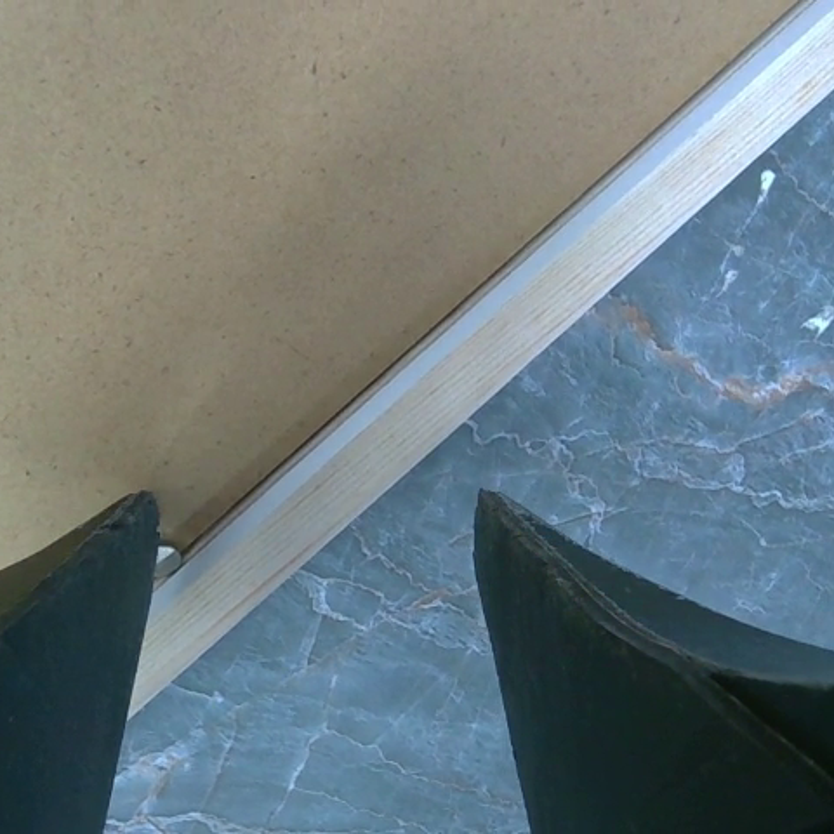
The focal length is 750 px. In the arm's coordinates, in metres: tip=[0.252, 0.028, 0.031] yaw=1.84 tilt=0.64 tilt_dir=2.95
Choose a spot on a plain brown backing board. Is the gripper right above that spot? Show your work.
Plain brown backing board: pixel (23, 251)
Going straight down, the gripper lands at: (289, 473)
Offset right in the picture ≈ -0.049 m
Offset up in the picture ≈ 0.050 m
Picture right, in the arm's axes = (cos(yaw), sin(yaw)) = (cos(1.84), sin(1.84)) = (-0.266, 0.964)
Picture up, in the arm's axes = (-sin(yaw), cos(yaw)) = (-0.964, -0.266)
Move = offset right × picture right + offset up × picture up = -0.049 × (-0.266, 0.964) + 0.050 × (-0.964, -0.266) = (-0.035, -0.061) m
Goal = tip + move = (0.252, 0.028) + (-0.035, -0.061) = (0.217, -0.033) m
Length of the move = √((-0.035)² + (-0.061)²) = 0.070 m
Lined up (within 0.02 m)? 0.070 ≥ 0.02, so no
